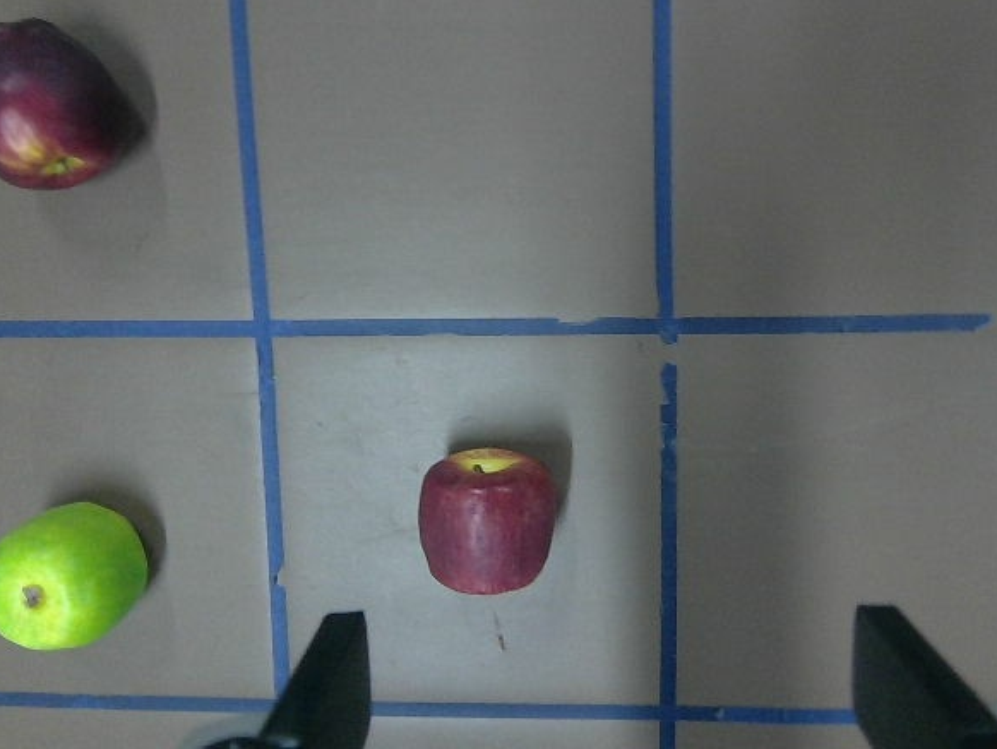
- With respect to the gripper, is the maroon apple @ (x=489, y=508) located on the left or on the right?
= left
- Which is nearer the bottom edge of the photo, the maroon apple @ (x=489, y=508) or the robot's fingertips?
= the robot's fingertips
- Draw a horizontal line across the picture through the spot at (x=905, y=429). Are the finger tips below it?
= yes
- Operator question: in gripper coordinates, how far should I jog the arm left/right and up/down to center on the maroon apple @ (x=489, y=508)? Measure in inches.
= left by 1.7 and down by 2.2
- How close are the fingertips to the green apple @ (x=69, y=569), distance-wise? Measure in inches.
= 15.3
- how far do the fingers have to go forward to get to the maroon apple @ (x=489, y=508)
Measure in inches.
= 9.5
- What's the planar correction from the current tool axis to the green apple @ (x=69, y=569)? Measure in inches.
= left by 10.7 and down by 3.8
